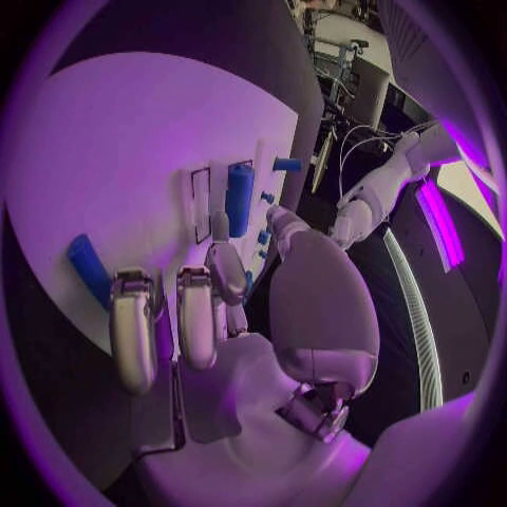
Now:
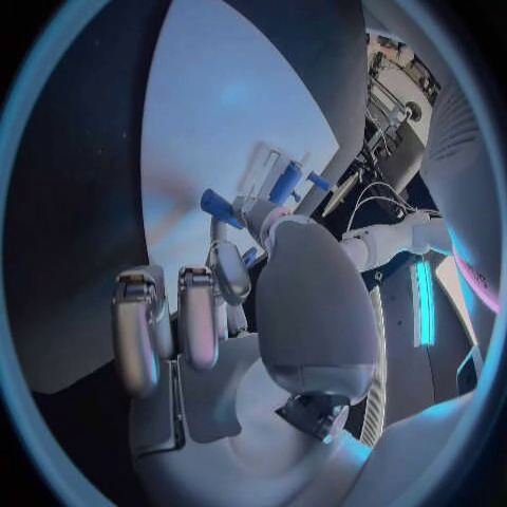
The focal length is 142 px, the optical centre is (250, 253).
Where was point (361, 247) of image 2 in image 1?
[361, 207]
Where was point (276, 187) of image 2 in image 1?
[228, 205]
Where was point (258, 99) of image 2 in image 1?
[141, 127]
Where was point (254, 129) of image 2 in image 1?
[157, 164]
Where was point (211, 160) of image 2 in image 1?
[124, 236]
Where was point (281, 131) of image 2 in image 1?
[202, 139]
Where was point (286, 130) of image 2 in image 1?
[210, 133]
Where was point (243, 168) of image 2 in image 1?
[173, 214]
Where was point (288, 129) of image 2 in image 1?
[213, 129]
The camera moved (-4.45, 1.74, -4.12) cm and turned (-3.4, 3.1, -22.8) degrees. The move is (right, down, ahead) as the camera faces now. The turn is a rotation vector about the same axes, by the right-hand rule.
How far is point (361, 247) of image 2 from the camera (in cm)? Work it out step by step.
In image 1: (361, 207)
Lens distortion: too large to triangulate
Estimated depth ≈ 33.1 cm
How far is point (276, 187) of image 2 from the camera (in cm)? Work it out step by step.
In image 1: (228, 205)
Lens distortion: too large to triangulate
Estimated depth ≈ 17.6 cm
